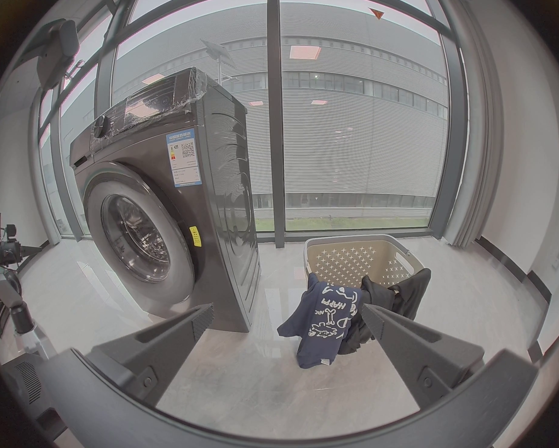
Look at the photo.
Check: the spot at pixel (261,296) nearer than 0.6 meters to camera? No
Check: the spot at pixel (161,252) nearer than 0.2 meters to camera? No
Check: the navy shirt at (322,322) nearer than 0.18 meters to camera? No
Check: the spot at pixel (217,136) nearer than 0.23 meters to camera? No
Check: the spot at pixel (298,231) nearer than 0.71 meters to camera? No
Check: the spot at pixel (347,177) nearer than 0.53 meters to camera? No
